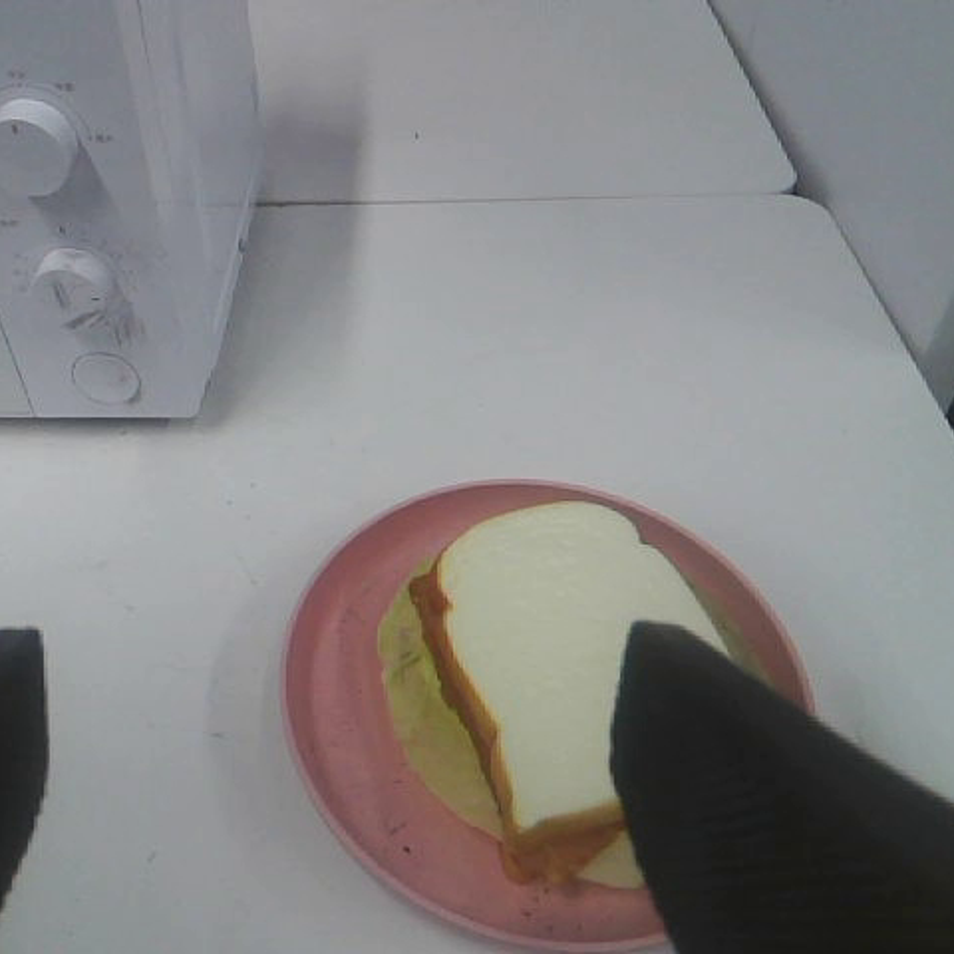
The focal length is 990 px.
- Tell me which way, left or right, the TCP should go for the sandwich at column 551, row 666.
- With the gripper as reference, the sandwich at column 551, row 666 sits to the right.
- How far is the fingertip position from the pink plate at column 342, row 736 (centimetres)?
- The pink plate at column 342, row 736 sits 30.7 cm from the gripper's fingertips.
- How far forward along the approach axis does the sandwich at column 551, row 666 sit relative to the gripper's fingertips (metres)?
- Moving straight along its axis, the tool tip reaches the level of the sandwich at column 551, row 666 after 0.218 m.
